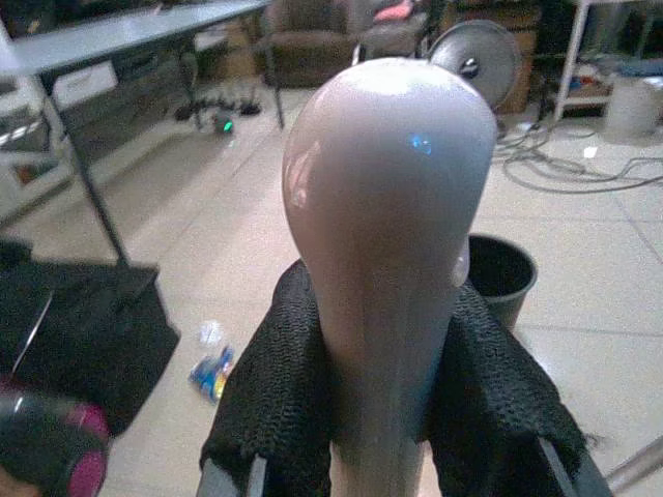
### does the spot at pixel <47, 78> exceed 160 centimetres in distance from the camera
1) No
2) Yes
1) No

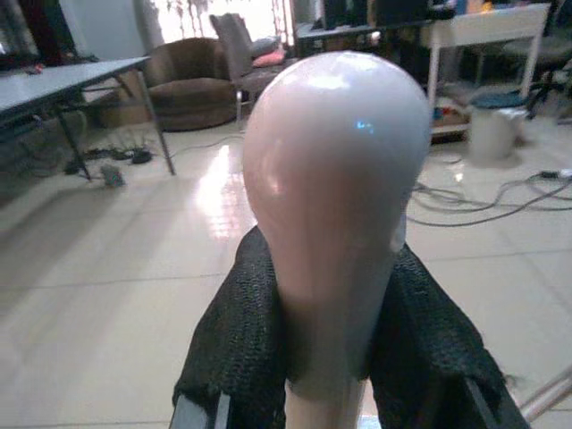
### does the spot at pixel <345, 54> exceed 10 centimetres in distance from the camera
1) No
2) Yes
1) No

